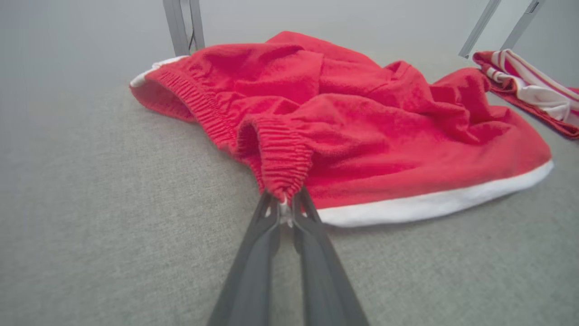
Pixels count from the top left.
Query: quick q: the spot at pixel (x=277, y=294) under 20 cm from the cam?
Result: yes
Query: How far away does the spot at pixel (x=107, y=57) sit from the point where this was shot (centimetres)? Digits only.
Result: 45.0
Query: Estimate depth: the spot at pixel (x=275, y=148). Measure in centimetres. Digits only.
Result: 10.7
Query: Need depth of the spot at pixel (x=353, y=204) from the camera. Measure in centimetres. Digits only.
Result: 13.1
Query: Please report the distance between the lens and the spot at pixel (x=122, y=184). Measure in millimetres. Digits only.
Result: 133
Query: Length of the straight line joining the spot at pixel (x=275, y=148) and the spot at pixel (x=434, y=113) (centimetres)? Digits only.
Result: 15.7
